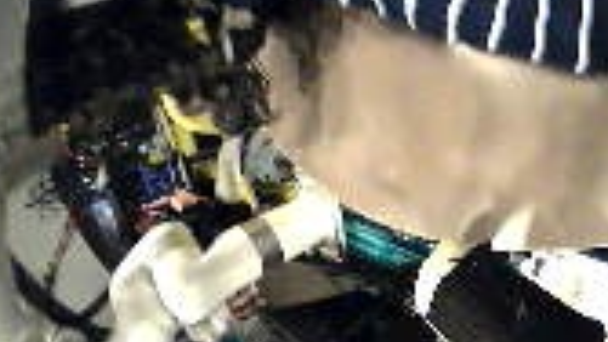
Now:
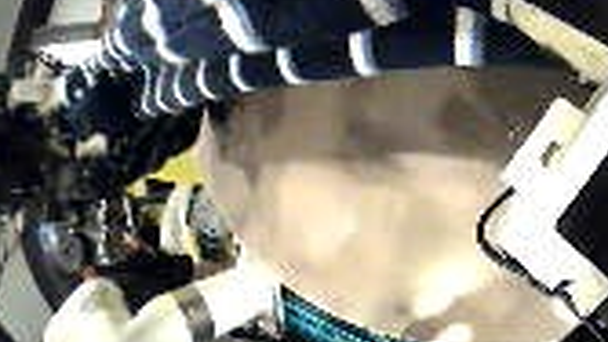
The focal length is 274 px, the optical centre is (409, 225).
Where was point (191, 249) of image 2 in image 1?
[247, 195]
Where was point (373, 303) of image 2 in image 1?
[431, 213]
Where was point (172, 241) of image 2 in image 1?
[229, 190]
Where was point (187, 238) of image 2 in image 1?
[242, 185]
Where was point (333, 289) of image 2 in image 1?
[393, 203]
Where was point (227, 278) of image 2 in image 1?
[292, 208]
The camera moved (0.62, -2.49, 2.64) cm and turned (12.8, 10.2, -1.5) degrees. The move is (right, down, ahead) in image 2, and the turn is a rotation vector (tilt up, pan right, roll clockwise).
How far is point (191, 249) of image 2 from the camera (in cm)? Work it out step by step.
In image 1: (247, 195)
Lens distortion: too large to triangulate
Depth by eye ~ 122.4 cm
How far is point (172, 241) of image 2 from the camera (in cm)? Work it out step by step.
In image 1: (229, 190)
Lens distortion: too large to triangulate
Depth by eye ~ 118.5 cm
